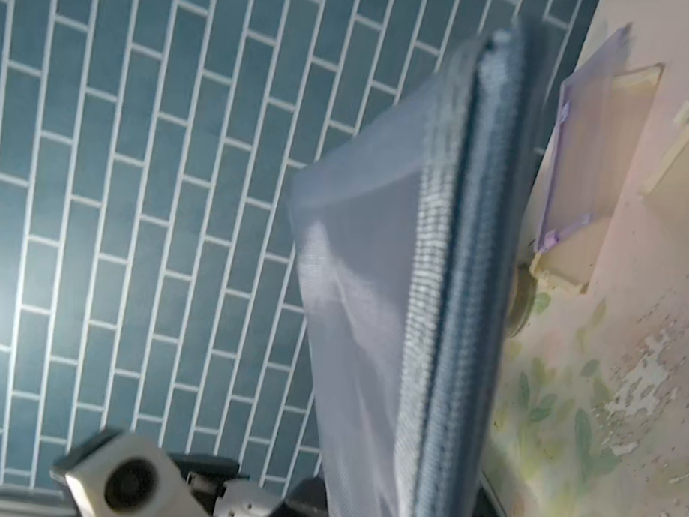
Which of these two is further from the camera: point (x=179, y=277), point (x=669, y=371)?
Point (x=179, y=277) sits farther back.

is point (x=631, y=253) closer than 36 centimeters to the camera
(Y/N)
N

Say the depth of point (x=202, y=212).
Somewhere near 71.4 centimeters.

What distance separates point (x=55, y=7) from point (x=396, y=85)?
Looks like 40.4 centimeters.

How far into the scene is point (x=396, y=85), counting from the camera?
69.3 centimeters from the camera.

